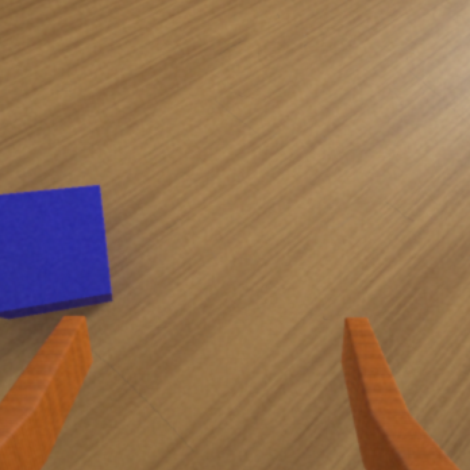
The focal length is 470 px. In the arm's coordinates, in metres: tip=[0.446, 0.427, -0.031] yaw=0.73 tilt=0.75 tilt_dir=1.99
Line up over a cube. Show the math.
Cube: at (43, 251)
Going straight down, the gripper lands at: (187, 340)
Error right in the image: about -0.039 m
Error up in the image: about 0.020 m
Image right, in the arm's axes = (cos(yaw), sin(yaw)) = (cos(0.73), sin(0.73)) = (0.745, 0.667)
Image up, in the arm's axes = (-sin(yaw), cos(yaw)) = (-0.667, 0.745)
Move = error right * image right + error up * image up = -0.039 * (0.745, 0.667) + 0.020 * (-0.667, 0.745) = (-0.042, -0.011) m
Goal = tip + move = (0.446, 0.427) + (-0.042, -0.011) = (0.404, 0.416) m
Length of the move = sqrt((-0.042)^2 + (-0.011)^2) = 0.043 m
Lined up before moving (within 0.02 m)? 0.043 >= 0.02, so no
